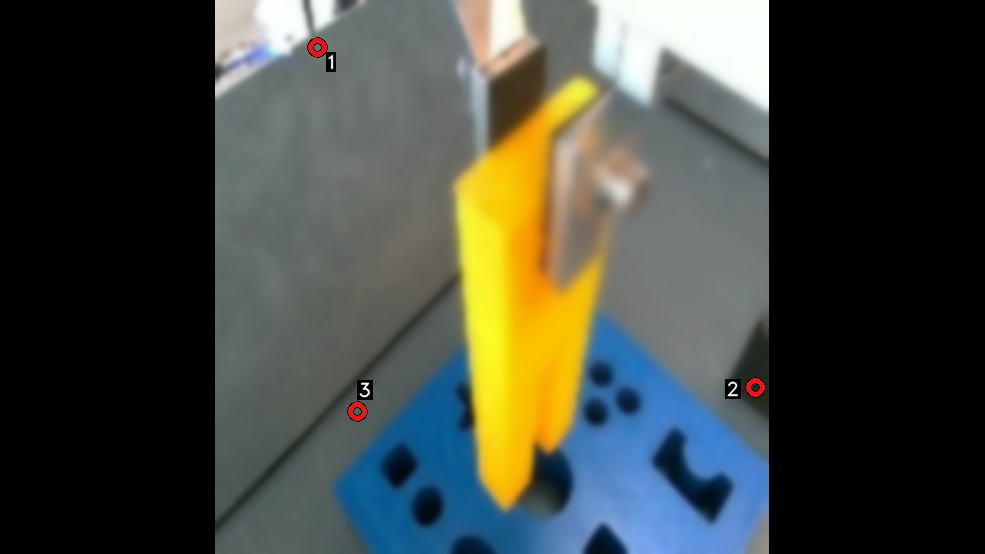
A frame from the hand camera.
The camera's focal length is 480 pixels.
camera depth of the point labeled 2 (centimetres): 39.4
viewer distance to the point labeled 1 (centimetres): 42.8
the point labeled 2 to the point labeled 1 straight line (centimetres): 43.4
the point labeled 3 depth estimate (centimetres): 43.0
